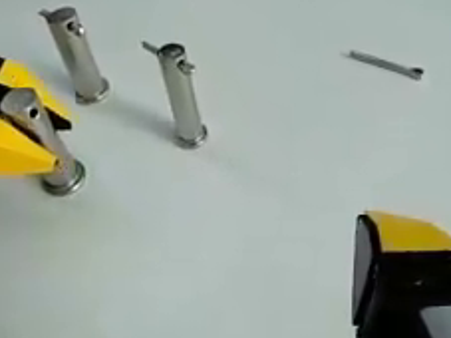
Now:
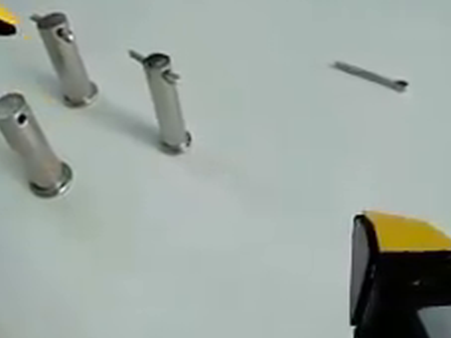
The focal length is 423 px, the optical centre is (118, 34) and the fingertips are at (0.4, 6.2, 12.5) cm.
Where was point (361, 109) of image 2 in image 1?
[375, 99]
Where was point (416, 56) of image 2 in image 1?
[427, 45]
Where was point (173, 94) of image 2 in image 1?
[188, 85]
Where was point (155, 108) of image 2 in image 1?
[170, 100]
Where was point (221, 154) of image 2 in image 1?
[235, 147]
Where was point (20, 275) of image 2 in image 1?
[34, 274]
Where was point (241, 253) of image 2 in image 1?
[259, 248]
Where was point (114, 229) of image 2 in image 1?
[129, 226]
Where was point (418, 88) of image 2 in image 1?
[433, 76]
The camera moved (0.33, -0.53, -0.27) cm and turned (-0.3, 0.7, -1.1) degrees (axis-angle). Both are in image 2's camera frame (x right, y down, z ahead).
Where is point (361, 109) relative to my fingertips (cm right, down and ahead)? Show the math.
In image 1: (375, 99)
Lens distortion: too large to triangulate
Depth by eye: about 21.9 cm
Right of the camera: about 14.5 cm
Down from the camera: about 4.5 cm
From the fingertips = (right, down, depth) - fingertips = (14.5, 4.5, 21.9) - (0.4, 6.2, 12.5) = (14.1, -1.7, 9.4) cm
Between the fingers? no
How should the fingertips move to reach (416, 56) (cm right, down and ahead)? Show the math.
In image 1: (427, 45)
Lens distortion: too large to triangulate
Depth by eye: about 23.8 cm
Right of the camera: about 20.5 cm
Down from the camera: about 1.6 cm
From the fingertips = (right, down, depth) - fingertips = (20.5, 1.6, 23.8) - (0.4, 6.2, 12.5) = (20.1, -4.6, 11.3) cm
Between the fingers? no
